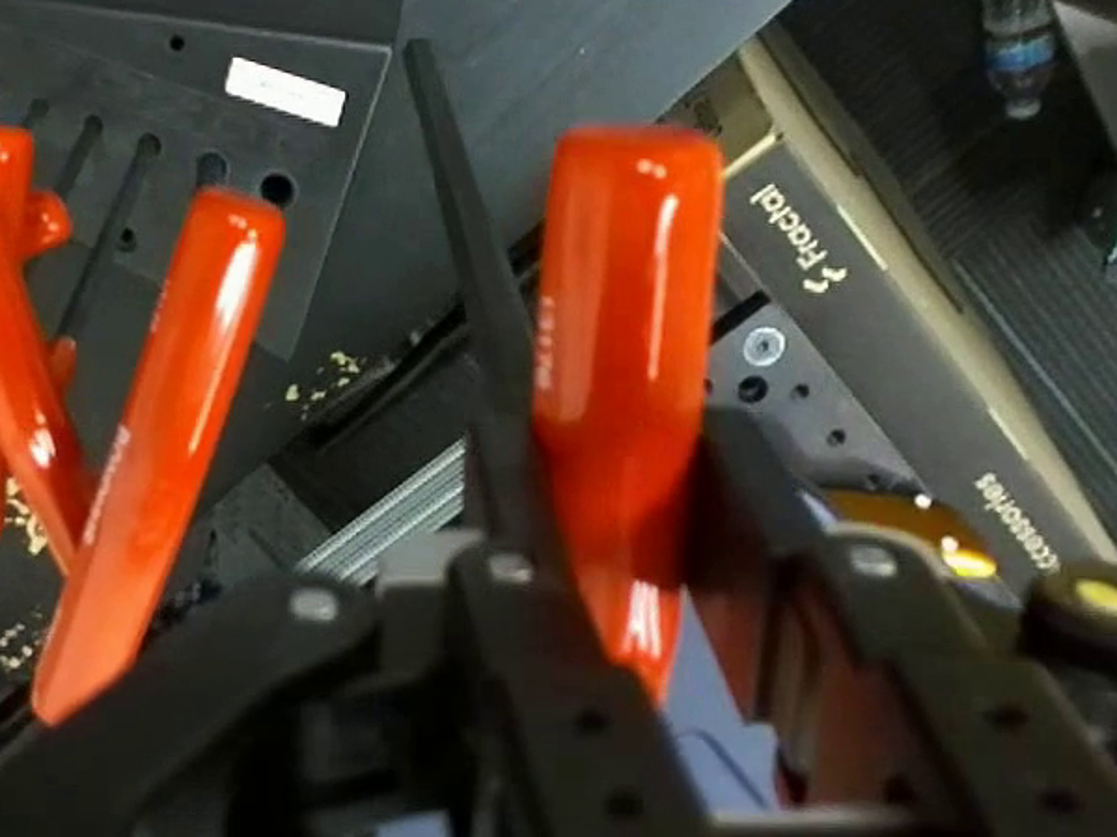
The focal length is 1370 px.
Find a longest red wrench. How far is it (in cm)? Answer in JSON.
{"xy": [629, 258], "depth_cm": 16.0}
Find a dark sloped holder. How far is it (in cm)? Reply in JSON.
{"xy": [317, 27], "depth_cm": 52.3}
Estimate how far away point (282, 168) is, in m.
0.52
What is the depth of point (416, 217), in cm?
55.9
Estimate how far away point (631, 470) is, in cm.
16.3
